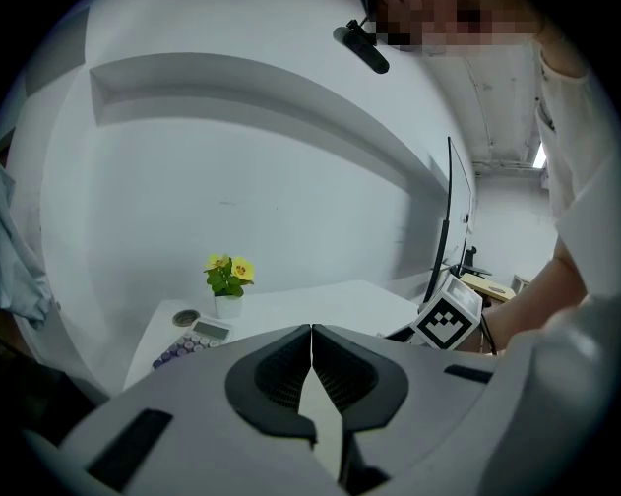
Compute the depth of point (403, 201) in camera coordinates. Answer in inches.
36.4in.
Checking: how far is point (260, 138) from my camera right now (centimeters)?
44.0cm.
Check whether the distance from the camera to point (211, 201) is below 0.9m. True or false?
True.
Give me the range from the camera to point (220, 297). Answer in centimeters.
28.7cm.
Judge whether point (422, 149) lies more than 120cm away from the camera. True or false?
False.
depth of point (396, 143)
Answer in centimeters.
60.5cm.
